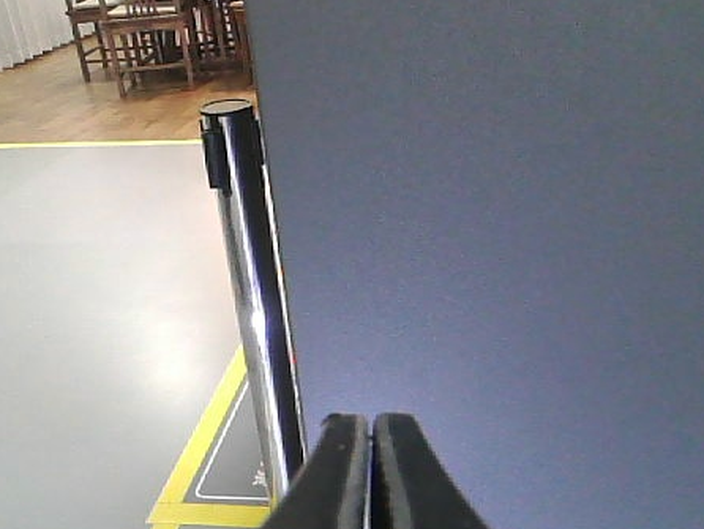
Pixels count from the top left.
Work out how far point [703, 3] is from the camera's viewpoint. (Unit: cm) About 41.2 cm
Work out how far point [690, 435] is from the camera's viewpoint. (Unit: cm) About 53.5 cm
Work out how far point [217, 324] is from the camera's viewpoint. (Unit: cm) About 221.3 cm
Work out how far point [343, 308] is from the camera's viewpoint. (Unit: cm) About 53.2 cm
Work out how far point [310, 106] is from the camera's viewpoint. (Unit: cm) About 47.1 cm
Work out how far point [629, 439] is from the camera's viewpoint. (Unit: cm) About 54.5 cm
